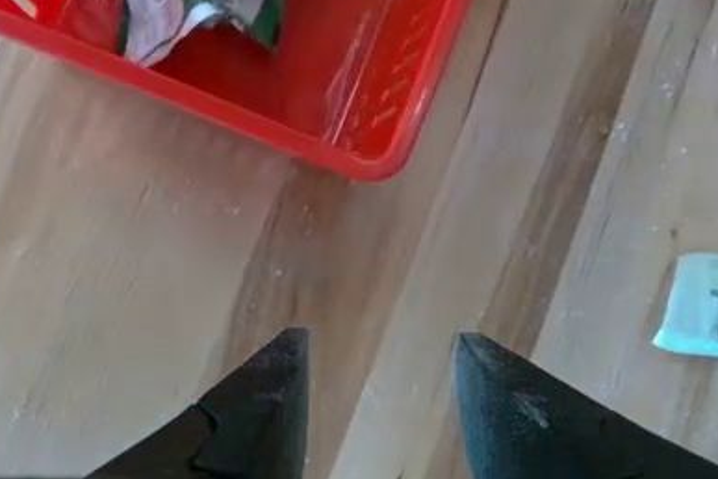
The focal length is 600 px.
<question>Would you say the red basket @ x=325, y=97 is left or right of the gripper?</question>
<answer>left</answer>
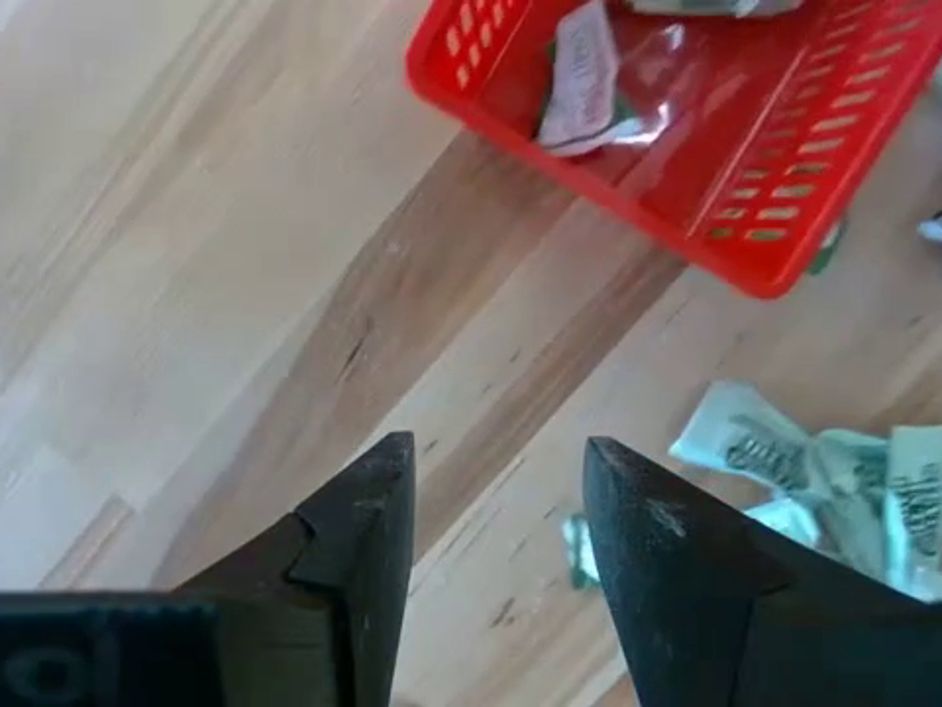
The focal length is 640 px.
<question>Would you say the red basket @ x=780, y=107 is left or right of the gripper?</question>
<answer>right</answer>
